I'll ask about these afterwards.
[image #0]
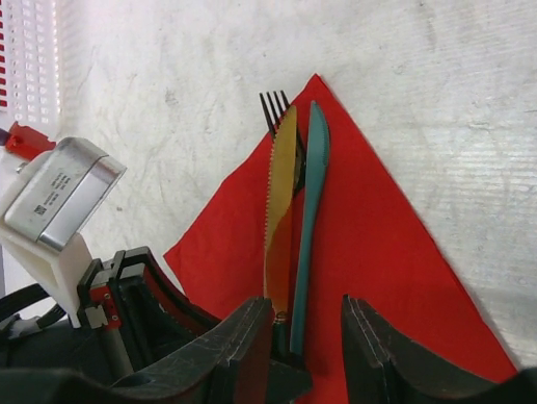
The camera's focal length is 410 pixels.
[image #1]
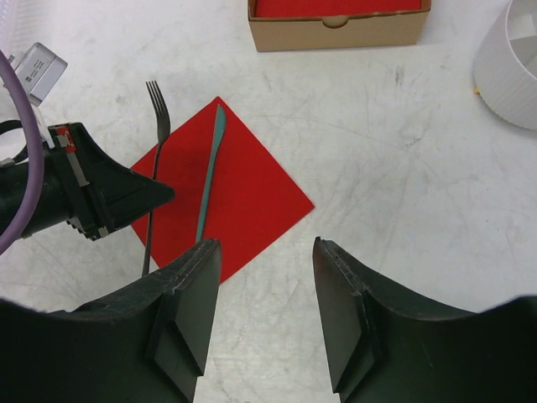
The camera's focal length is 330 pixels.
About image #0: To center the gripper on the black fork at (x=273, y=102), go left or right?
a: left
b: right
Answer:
a
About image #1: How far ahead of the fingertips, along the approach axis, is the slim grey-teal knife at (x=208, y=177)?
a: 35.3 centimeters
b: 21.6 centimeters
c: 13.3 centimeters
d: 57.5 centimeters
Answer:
b
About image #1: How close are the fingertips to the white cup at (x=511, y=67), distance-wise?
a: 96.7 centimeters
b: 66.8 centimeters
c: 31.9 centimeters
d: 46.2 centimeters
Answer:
c
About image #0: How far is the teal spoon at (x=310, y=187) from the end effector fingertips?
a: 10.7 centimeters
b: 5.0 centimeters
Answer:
a
